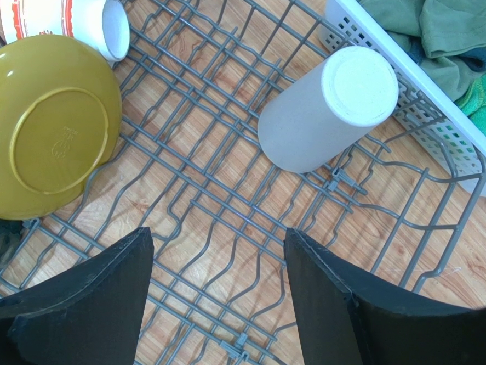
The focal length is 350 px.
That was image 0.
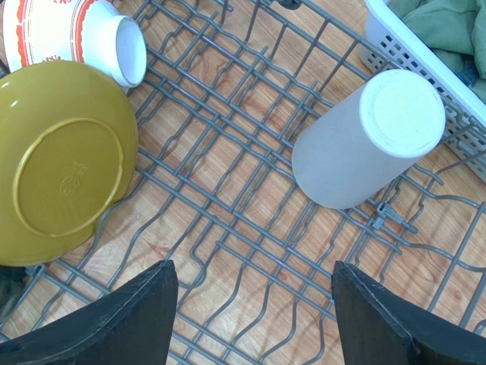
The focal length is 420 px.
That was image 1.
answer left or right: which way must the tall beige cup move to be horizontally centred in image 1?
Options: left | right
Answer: left
